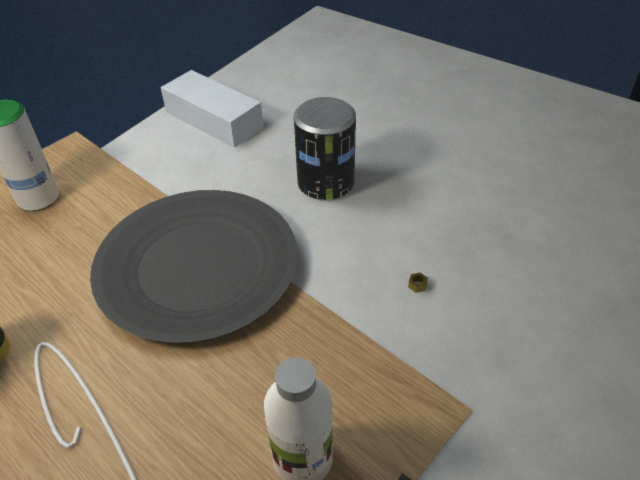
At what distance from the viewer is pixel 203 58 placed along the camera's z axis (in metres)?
2.30

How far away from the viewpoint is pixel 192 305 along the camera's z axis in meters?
0.67

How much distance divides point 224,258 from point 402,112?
37.5 cm

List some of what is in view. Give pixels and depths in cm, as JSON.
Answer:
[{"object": "bottle", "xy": [299, 422], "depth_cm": 46.0}, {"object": "can", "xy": [24, 160], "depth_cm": 72.6}]

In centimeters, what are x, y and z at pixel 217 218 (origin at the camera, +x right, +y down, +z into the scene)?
(-12.5, -2.6, 75.5)

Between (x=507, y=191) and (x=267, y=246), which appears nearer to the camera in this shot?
(x=267, y=246)

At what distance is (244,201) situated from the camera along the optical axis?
76.4 cm

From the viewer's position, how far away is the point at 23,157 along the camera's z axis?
72.3cm

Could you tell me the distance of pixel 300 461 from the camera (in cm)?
49.6

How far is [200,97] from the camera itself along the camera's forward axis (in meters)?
0.88

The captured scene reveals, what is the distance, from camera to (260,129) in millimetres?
894

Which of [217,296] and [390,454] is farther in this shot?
[217,296]

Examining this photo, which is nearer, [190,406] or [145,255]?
[190,406]

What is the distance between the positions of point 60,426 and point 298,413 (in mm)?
257

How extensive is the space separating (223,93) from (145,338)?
1.299ft

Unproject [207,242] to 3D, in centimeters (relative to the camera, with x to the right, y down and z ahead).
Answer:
(-13.3, 0.3, 73.1)

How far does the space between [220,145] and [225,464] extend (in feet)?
1.53

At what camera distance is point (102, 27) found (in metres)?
2.49
